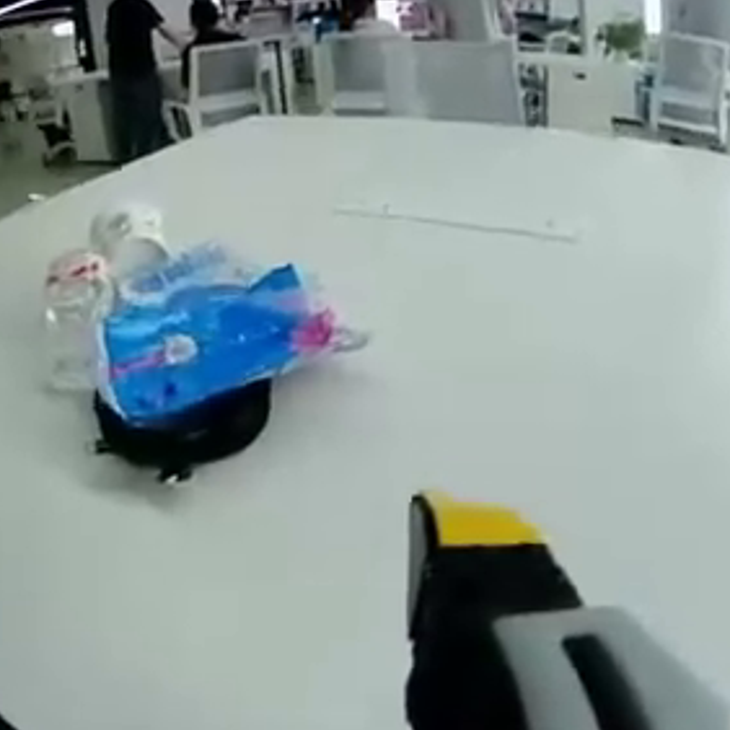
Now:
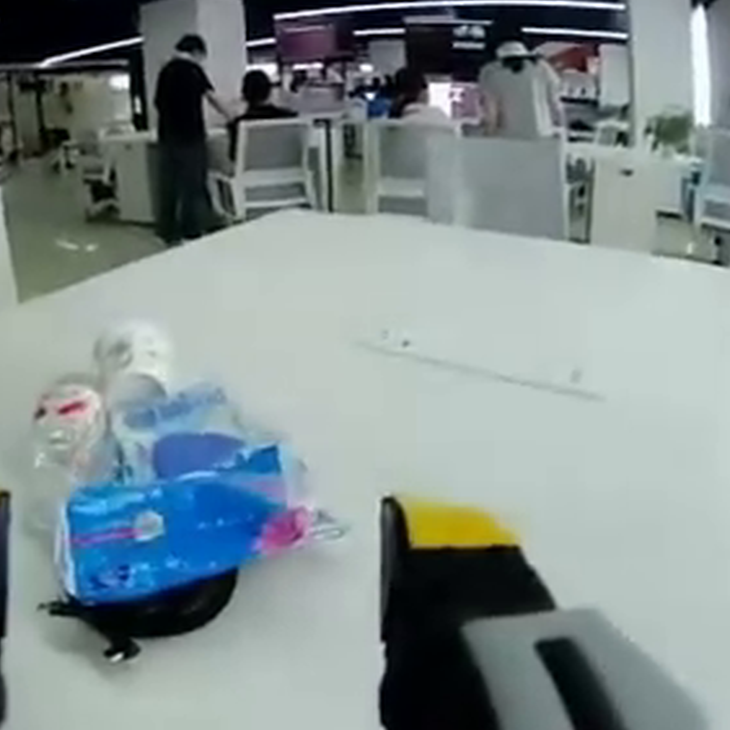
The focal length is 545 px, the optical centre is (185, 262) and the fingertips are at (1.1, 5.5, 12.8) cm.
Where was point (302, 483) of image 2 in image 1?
[320, 298]
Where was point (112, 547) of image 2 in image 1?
[148, 372]
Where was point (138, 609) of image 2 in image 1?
[179, 435]
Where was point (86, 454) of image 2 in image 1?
[102, 311]
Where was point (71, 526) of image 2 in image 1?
[109, 352]
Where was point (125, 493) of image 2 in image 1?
[156, 317]
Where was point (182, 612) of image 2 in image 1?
[222, 431]
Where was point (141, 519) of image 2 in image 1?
[172, 342]
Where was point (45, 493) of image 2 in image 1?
[65, 353]
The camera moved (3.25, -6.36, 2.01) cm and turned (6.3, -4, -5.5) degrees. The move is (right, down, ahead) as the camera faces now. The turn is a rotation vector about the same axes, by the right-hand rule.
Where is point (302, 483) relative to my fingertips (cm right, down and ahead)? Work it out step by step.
In image 1: (320, 298)
Lens distortion: too large to triangulate
Estimated depth ≈ 28.9 cm
Right of the camera ≈ 6.7 cm
Down from the camera ≈ 12.7 cm
From the fingertips = (right, down, depth) - fingertips = (6.7, 12.7, 28.9) - (1.1, 5.5, 12.8) = (5.6, 7.2, 16.1) cm
Is that point where the fingertips would close? no
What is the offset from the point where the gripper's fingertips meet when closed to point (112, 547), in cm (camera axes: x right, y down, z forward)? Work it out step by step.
In image 1: (148, 372)
Lens distortion: too large to triangulate
Estimated depth ≈ 26.2 cm
Right of the camera ≈ -3.9 cm
Down from the camera ≈ 15.3 cm
From the fingertips = (right, down, depth) - fingertips = (-3.9, 15.3, 26.2) - (1.1, 5.5, 12.8) = (-5.0, 9.8, 13.4) cm
Is that point where the fingertips would close? no
